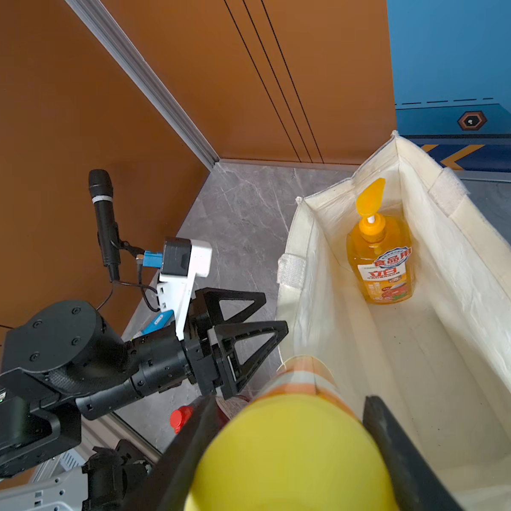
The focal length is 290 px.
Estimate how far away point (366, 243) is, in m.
0.405
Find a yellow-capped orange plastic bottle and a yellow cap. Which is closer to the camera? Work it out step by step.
Yellow-capped orange plastic bottle: pixel (378, 240), depth: about 39.1 cm
Yellow cap: pixel (369, 201), depth: about 35.2 cm
Compare the depths: 35.2 < 39.1
Answer: yellow cap
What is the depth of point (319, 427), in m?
0.071
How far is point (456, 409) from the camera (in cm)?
44.3
